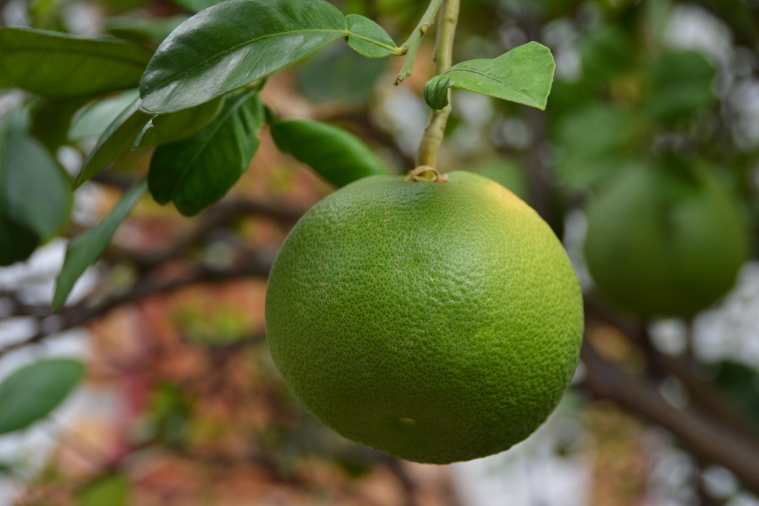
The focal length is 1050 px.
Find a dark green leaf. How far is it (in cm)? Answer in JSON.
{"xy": [92, 244], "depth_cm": 48.2}
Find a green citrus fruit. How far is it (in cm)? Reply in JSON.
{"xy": [424, 316], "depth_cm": 42.5}
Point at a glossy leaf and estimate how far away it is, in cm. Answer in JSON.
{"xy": [499, 77], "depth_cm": 38.0}
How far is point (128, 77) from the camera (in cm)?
49.5
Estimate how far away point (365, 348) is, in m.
0.425
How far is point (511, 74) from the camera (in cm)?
37.9
